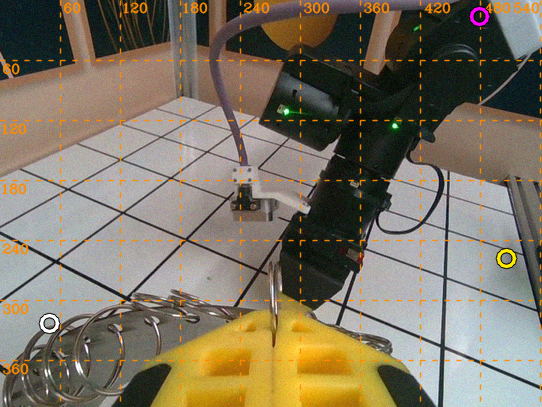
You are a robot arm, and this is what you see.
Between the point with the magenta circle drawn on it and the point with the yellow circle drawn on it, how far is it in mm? approx. 350 mm
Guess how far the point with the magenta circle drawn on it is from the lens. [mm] approx. 204 mm
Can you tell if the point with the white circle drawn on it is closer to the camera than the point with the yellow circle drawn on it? yep
